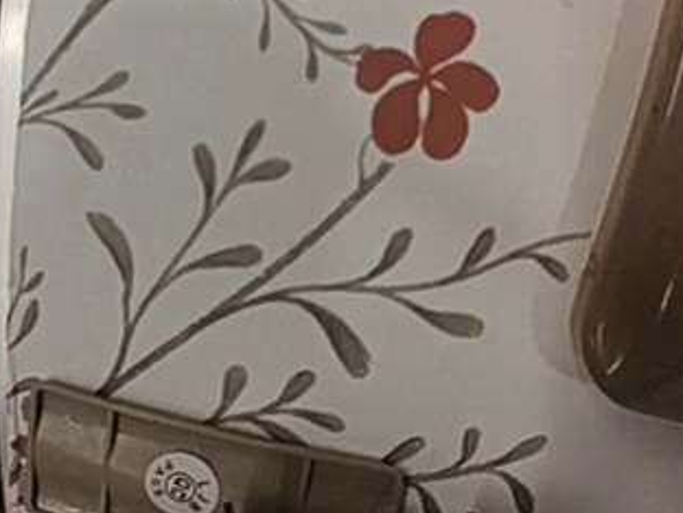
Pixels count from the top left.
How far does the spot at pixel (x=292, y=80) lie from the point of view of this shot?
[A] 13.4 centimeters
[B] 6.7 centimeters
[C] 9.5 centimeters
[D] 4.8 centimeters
C
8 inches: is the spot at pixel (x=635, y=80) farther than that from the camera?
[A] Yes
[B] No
B
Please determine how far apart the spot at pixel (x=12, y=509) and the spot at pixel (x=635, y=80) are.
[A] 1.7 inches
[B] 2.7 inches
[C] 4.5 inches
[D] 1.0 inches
C
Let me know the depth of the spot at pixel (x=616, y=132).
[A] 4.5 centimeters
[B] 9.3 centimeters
B
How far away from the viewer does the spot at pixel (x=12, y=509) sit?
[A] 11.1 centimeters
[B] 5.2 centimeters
A
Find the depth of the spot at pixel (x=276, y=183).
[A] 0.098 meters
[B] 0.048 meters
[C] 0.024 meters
A
